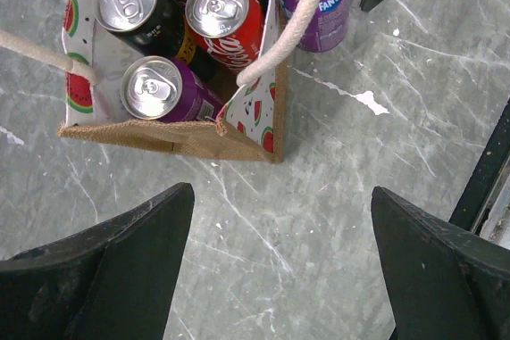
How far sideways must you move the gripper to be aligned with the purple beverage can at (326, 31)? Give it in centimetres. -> Taken left-right from the claw, the purple beverage can at (326, 31) is located 4 centimetres to the right.
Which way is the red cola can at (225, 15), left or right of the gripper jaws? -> In this image, the red cola can at (225, 15) sits on the gripper's left.
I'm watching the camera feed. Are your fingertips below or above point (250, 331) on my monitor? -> The fingertips appear above point (250, 331) in the photo.
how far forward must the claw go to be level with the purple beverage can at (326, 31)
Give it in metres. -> Projected onto the approach axis, the distance from the fingertips to the purple beverage can at (326, 31) comes to 0.22 metres.
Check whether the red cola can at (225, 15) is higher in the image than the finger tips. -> Yes.
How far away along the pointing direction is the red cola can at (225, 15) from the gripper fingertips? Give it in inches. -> Only counting the approach direction, the red cola can at (225, 15) is forward of the fingertip plane by 7 inches.
